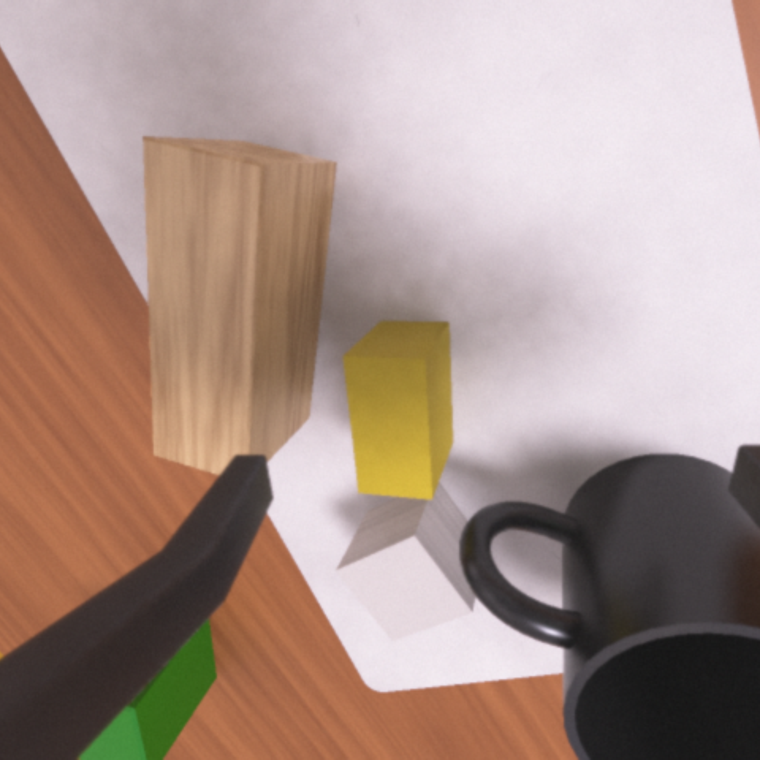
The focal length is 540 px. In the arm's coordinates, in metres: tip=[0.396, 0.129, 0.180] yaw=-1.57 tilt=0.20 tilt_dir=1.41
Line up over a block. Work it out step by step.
Block: pixel (401, 407)
Where the gripper would land: (524, 340)
Gap right in the image: about -0.033 m
Gap up in the image: about -0.010 m
Image right, in the arm's axes = (cos(yaw), sin(yaw)) = (cos(-1.57), sin(-1.57)) = (0.001, -1.000)
Image up, in the arm's axes = (-sin(yaw), cos(yaw)) = (1.000, 0.001)
Move = gap right * image right + gap up * image up = -0.033 * (0.001, -1.000) + (-0.010) * (1.000, 0.001) = (-0.010, 0.033) m
New position = tip + move = (0.396, 0.129) + (-0.010, 0.033) = (0.386, 0.162) m
Distance to move = sqrt((-0.010)^2 + 0.033^2) = 0.034 m
Already lined up (within 0.02 m)? 0.034 >= 0.02, so no
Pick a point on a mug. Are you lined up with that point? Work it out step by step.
Mug: pixel (667, 580)
Where the gripper would land: (524, 340)
Gap right in the image: about 0.041 m
Gap up in the image: about -0.042 m
Image right, in the arm's axes = (cos(yaw), sin(yaw)) = (cos(-1.57), sin(-1.57)) = (0.001, -1.000)
Image up, in the arm's axes = (-sin(yaw), cos(yaw)) = (1.000, 0.001)
Move = gap right * image right + gap up * image up = 0.041 * (0.001, -1.000) + (-0.042) * (1.000, 0.001) = (-0.042, -0.041) m
New position = tip + move = (0.396, 0.129) + (-0.042, -0.041) = (0.354, 0.088) m
Distance to move = sqrt((-0.042)^2 + (-0.041)^2) = 0.059 m
Lined up (within 0.02 m)? 0.059 >= 0.02, so no
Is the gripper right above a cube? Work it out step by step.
Cube: pixel (409, 564)
Where the gripper would land: (524, 340)
Gap right in the image: about -0.034 m
Gap up in the image: about -0.071 m
Image right, in the arm's axes = (cos(yaw), sin(yaw)) = (cos(-1.57), sin(-1.57)) = (0.001, -1.000)
Image up, in the arm's axes = (-sin(yaw), cos(yaw)) = (1.000, 0.001)
Move = gap right * image right + gap up * image up = -0.034 * (0.001, -1.000) + (-0.071) * (1.000, 0.001) = (-0.071, 0.034) m
New position = tip + move = (0.396, 0.129) + (-0.071, 0.034) = (0.325, 0.163) m
Distance to move = sqrt((-0.071)^2 + 0.034^2) = 0.079 m
Lined up (within 0.02 m)? 0.079 >= 0.02, so no
